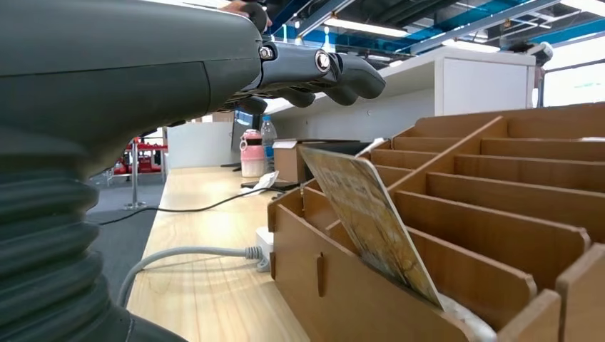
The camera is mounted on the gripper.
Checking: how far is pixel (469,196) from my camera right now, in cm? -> ~16.3 cm.
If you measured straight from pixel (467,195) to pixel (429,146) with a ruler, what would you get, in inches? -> ~3.9 in.
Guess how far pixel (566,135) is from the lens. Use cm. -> ~18.4 cm.
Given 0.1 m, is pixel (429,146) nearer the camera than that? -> No.
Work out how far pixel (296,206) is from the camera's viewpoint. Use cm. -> ~26.8 cm.
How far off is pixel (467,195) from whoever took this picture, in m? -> ~0.165 m.
